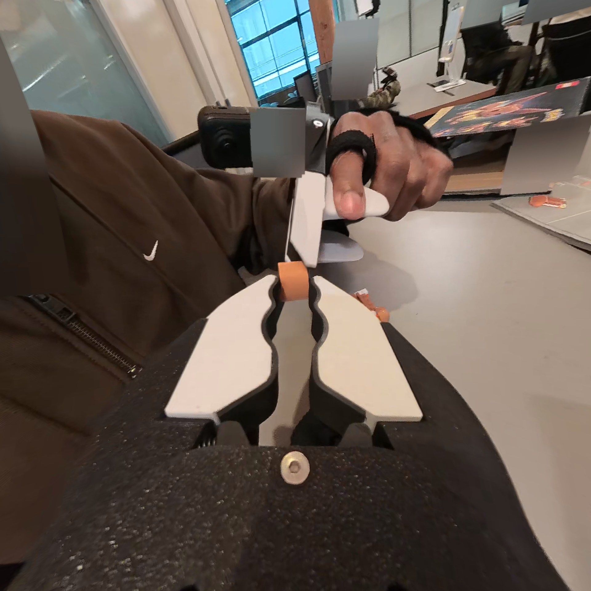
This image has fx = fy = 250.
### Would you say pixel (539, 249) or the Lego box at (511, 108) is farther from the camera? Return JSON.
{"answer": "Lego box at (511, 108)"}

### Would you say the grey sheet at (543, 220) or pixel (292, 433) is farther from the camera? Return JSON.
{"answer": "grey sheet at (543, 220)"}

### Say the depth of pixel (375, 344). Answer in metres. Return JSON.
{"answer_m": 0.085}

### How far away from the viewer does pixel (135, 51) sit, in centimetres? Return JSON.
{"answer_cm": 205.8}

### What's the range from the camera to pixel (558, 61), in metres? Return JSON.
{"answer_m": 1.534}

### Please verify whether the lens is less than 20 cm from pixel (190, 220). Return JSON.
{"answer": false}

